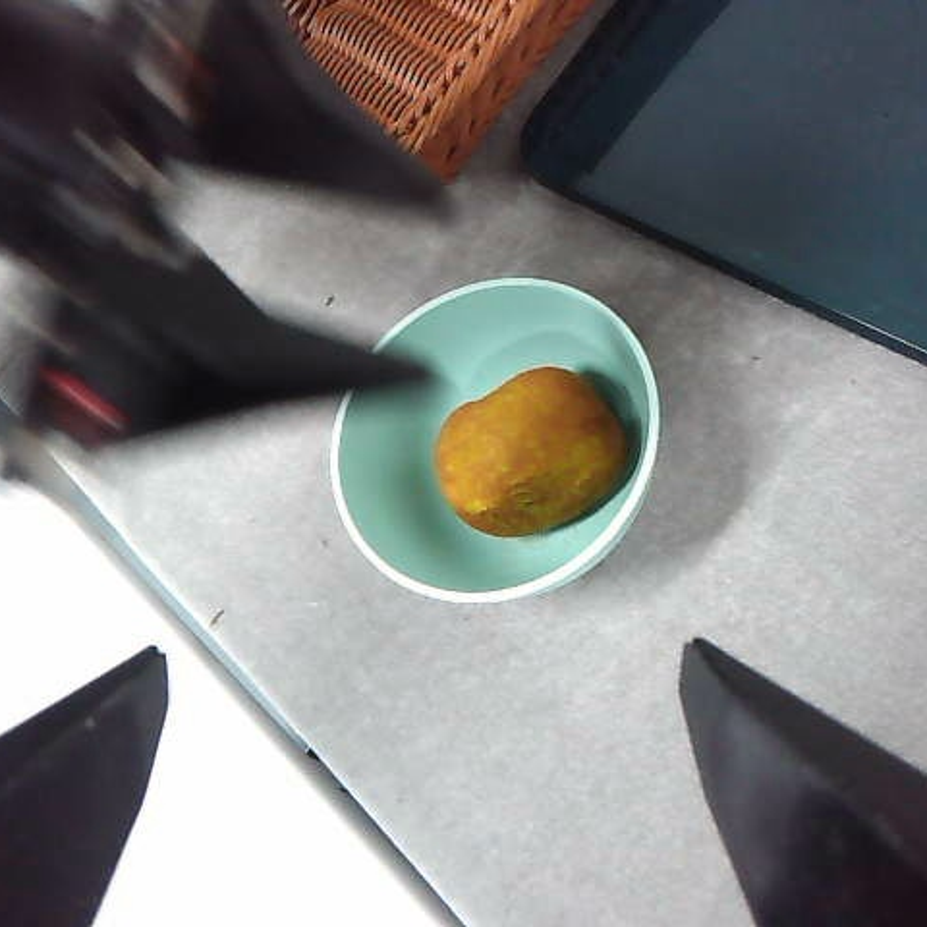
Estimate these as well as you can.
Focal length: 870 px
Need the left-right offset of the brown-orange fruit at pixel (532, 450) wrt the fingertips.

Right by 3.7 cm

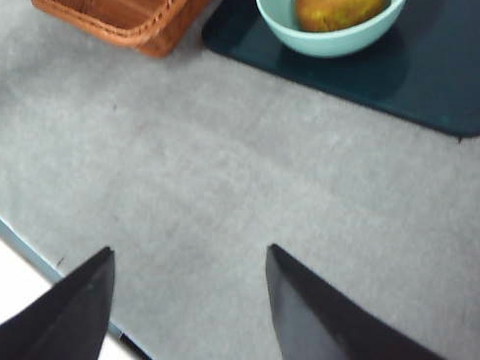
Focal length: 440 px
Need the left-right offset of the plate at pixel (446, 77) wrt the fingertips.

Right by 19.6 cm

